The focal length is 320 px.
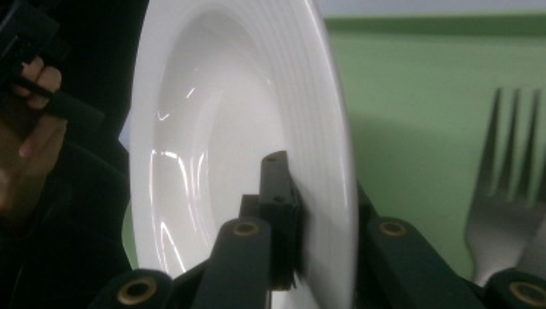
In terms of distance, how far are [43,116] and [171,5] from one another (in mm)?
239

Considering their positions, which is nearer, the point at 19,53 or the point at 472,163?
the point at 472,163

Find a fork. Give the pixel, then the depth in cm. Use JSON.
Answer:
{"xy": [514, 185], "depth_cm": 11.9}

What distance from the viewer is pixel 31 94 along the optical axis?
29.5 cm

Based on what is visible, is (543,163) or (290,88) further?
(543,163)

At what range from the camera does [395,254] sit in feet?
0.20

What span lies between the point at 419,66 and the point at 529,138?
60mm

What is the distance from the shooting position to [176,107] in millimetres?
196

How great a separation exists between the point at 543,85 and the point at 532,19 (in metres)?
0.03

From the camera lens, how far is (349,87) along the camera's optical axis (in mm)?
190

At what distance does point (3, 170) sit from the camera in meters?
0.33

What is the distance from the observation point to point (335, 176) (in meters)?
0.07

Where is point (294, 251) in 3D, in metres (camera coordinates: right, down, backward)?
(0.006, 0.024, -0.080)

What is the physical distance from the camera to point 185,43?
0.574ft

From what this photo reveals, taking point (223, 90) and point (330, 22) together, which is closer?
point (223, 90)

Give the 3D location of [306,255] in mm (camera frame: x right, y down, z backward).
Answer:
(8, 24, -76)

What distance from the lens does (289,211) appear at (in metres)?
0.07

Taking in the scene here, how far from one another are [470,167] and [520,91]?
0.04 m
